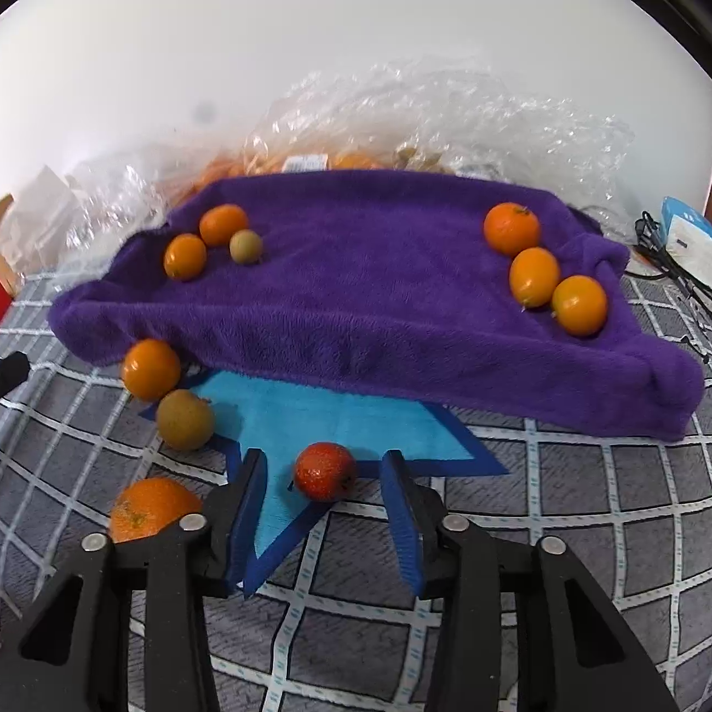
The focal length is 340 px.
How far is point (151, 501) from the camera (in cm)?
10.0
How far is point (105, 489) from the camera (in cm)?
13.1
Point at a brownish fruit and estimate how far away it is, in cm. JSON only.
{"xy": [184, 419], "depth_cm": 13.3}
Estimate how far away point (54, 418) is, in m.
0.164
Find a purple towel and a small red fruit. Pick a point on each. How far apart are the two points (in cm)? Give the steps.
Purple towel: pixel (372, 307), depth ≈ 18.3 cm
Small red fruit: pixel (323, 472), depth ≈ 11.1 cm
Offset across the image ≈ 7.5 cm
Depth offset = 18.3 − 11.1 = 7.2 cm
Straight-line distance = √(offset across the image² + depth offset²) = √(7.5² + 7.2²) = 10.4 cm
